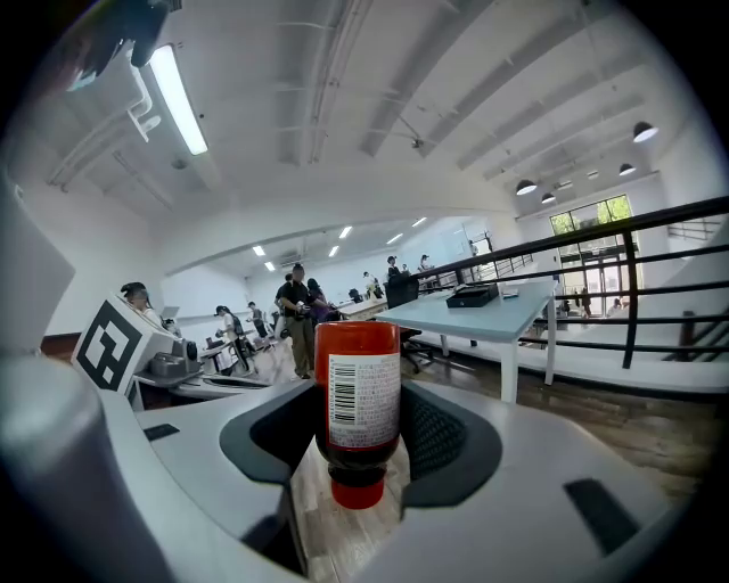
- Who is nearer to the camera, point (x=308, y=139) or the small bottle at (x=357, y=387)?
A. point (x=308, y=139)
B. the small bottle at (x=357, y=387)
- B
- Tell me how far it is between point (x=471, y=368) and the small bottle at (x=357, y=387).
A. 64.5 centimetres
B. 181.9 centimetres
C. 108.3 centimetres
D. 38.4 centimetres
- B
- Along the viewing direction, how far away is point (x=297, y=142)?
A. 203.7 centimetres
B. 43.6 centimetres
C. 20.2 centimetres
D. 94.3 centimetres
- A
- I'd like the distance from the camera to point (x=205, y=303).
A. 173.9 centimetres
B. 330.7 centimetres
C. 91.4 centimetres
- B
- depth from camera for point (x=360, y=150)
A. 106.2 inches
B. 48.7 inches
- A
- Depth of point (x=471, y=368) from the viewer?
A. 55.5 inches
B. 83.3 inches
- A
